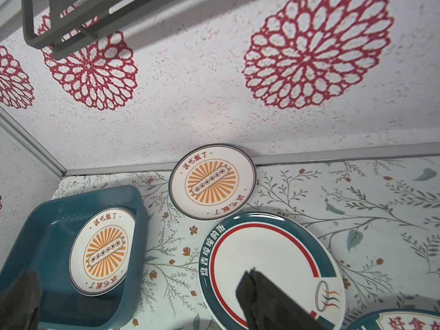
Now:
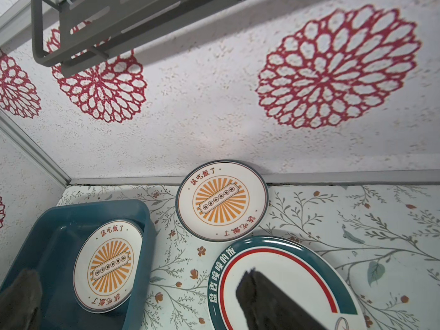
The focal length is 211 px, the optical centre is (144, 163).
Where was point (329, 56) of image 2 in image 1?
[309, 35]
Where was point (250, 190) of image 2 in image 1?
[240, 171]
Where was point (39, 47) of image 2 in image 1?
[30, 29]
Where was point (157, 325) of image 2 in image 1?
[152, 300]
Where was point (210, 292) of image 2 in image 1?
[201, 266]
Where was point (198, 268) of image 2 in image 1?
[190, 246]
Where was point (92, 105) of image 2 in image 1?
[85, 93]
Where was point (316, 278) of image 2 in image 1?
[300, 247]
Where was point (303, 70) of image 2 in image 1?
[286, 50]
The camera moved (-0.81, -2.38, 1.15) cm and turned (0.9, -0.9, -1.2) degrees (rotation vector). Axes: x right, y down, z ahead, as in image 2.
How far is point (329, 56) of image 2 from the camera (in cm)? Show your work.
Same point in image 1: (309, 35)
Lens distortion: small, but non-square pixels can throw off triangulation
Depth: about 27.7 cm
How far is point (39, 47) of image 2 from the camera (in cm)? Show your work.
Same point in image 1: (30, 29)
Lens distortion: small, but non-square pixels can throw off triangulation
Depth: about 26.9 cm
